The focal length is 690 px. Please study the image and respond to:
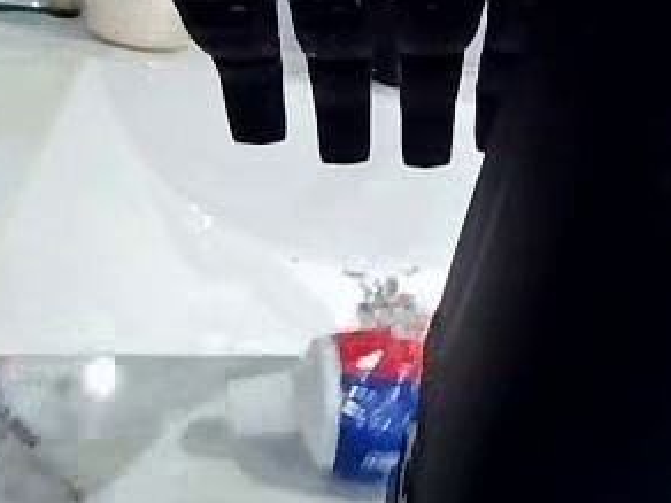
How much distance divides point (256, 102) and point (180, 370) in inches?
4.23

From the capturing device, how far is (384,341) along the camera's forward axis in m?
0.19

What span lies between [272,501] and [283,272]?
13.22 inches

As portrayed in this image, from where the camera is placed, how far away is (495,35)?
0.11 metres

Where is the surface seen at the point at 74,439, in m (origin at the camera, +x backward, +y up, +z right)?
(-0.197, -0.048, -0.066)

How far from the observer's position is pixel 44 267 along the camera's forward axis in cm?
26.2

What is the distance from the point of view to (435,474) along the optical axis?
0.07 meters

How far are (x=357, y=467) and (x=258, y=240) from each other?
0.35 m

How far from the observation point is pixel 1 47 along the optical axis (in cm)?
45.8

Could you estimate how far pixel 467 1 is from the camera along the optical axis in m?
0.11

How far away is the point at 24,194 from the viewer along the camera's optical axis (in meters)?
0.31

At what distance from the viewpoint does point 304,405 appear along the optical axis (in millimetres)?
192

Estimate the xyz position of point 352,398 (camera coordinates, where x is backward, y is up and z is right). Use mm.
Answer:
(-180, -37, 5)

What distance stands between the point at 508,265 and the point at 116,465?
16.3 cm

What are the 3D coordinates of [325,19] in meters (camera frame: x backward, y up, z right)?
(-0.118, 0.039, -0.002)

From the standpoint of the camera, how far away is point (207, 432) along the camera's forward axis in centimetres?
20.3

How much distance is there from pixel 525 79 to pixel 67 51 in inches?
18.71
